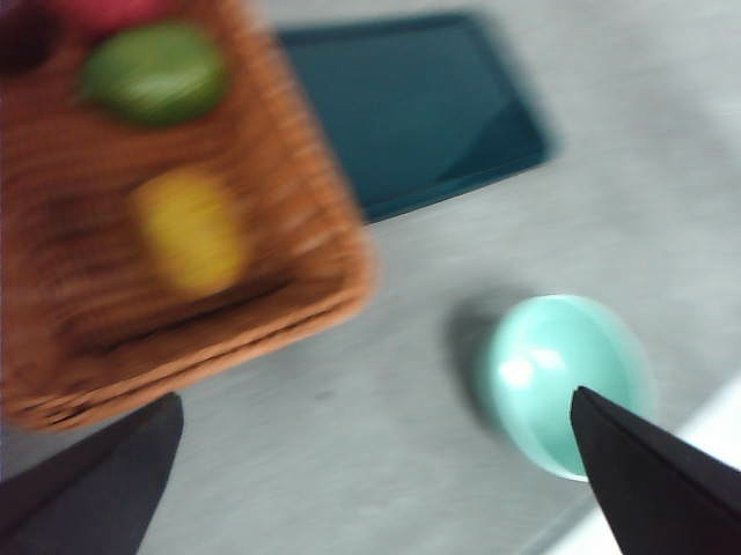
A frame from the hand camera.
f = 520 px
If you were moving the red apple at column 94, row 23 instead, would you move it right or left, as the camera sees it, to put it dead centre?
right

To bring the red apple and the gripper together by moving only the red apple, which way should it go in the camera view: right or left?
right

